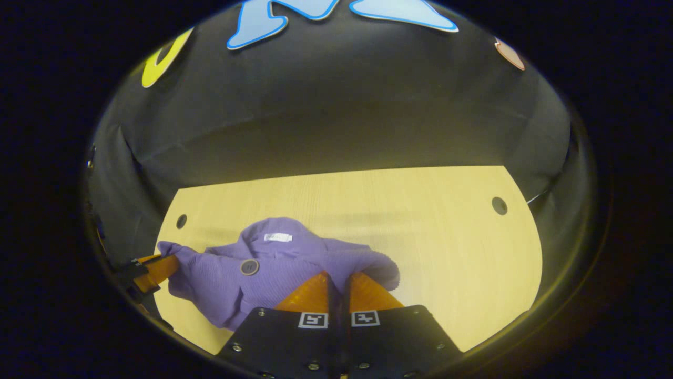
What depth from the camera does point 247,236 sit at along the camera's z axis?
0.281 metres

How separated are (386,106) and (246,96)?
24.6 centimetres

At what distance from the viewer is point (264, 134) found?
300mm

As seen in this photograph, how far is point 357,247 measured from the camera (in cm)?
27.8

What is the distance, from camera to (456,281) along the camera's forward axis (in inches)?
7.88

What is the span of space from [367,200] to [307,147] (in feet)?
0.572

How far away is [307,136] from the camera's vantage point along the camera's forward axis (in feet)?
1.007

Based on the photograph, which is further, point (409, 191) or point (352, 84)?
point (409, 191)

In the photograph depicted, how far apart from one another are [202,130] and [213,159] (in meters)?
0.110

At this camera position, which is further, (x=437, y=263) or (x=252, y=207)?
(x=252, y=207)

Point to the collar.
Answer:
(277,238)

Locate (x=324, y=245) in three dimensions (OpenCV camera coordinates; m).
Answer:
(-0.023, 0.100, 0.278)

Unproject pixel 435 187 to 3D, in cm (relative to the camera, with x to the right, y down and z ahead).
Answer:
(22.1, -1.6, 33.5)

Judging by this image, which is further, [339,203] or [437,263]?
[339,203]

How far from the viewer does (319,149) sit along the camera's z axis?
0.339m

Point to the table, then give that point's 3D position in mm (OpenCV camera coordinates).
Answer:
(447, 252), at (198, 120, 241)

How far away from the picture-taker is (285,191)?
0.387 m

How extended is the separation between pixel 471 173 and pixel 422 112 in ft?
0.832

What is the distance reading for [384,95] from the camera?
22.2 cm
